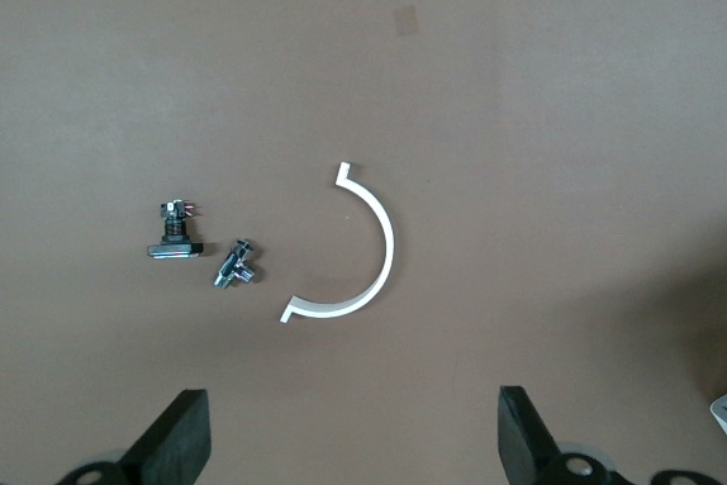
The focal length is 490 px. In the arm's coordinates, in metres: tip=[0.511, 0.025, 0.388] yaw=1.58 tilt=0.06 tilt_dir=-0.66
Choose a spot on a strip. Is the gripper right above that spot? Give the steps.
Strip: at (389, 243)
Spot straight below the gripper: (392, 219)
Offset right in the image ≈ -0.003 m
Offset up in the image ≈ -0.026 m
Image right, in the arm's axes = (cos(yaw), sin(yaw)) = (cos(1.58), sin(1.58)) = (-0.009, 1.000)
Image up, in the arm's axes = (-sin(yaw), cos(yaw)) = (-1.000, -0.009)
Move = offset right · image right + offset up · image up = -0.003 · (-0.009, 1.000) + (-0.026) · (-1.000, -0.009) = (0.026, -0.003) m
New position = tip + move = (0.511, 0.025) + (0.026, -0.003) = (0.537, 0.022) m
Length of the move = √(0.026² + (-0.003)²) = 0.026 m
Lined up (within 0.02 m)? 0.026 ≥ 0.02, so no
